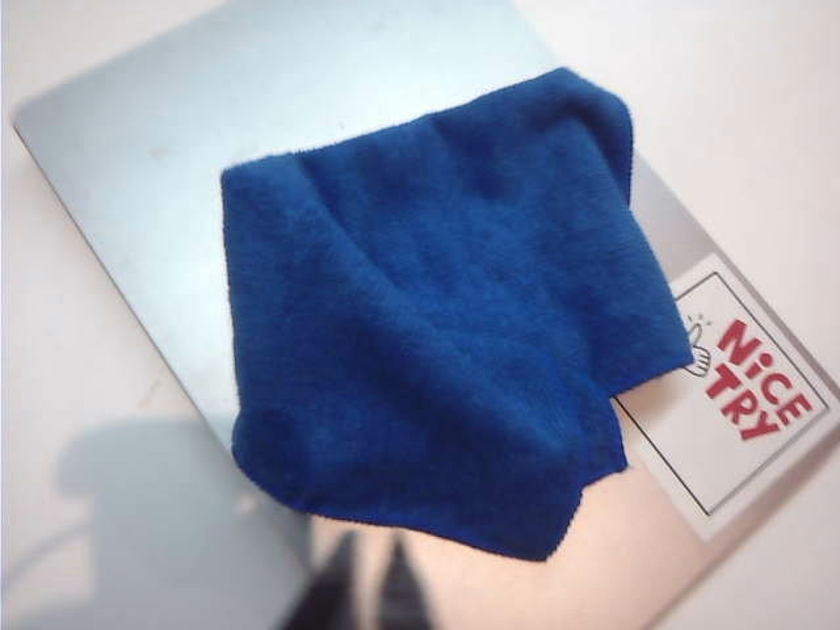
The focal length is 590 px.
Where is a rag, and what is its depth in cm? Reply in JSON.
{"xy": [433, 341], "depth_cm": 19.5}
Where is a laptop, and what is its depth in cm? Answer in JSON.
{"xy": [197, 130], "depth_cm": 26.7}
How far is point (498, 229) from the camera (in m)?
0.255
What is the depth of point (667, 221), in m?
0.280
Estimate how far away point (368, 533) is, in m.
0.230
